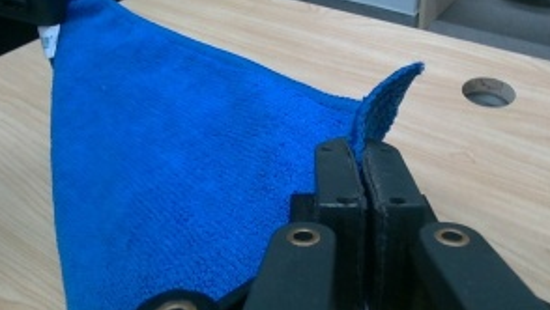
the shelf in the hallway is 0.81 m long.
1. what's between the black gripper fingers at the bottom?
part of a blue cloth
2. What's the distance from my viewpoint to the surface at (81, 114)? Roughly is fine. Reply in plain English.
The camera's distance to the surface at (81, 114) comes out to 0.21 m.
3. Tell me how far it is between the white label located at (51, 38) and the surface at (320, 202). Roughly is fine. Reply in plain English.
The surface at (320, 202) lies at a distance from the white label located at (51, 38) of about 0.25 m.
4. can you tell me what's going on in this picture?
a black gripper is pinching a blue towel-like cloth above a light wood-look table, with part of another dark device at the top left.
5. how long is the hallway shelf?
0.81 m
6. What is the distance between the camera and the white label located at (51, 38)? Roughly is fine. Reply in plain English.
The scene depth at the white label located at (51, 38) is 0.26 m.
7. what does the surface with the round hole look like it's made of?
it looks like light wood or a wood-look laminate.
